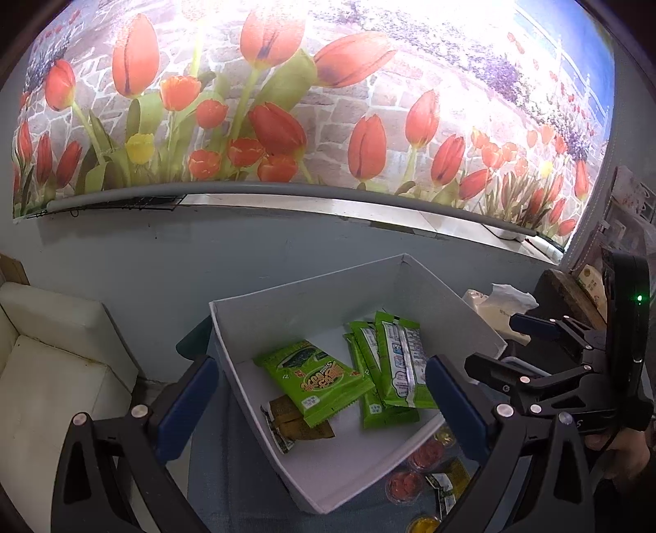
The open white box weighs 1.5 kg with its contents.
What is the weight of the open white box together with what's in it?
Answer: 1.5 kg
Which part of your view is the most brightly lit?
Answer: The top, around the floral blind.
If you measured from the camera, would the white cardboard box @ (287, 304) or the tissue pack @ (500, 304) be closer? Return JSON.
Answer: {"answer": "white cardboard box"}
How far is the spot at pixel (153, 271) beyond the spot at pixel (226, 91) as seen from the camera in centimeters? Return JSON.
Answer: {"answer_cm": 19.5}
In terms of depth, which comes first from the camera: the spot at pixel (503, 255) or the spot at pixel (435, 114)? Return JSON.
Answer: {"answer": "spot at pixel (435, 114)"}
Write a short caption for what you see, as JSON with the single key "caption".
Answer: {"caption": "Two robot grippers either side of an open white box holding green snack packets, beneath a tulip-print blind"}
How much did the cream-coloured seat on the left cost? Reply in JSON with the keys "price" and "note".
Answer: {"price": null, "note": "The photo doesn't show what the seat cost, so I can't tell."}
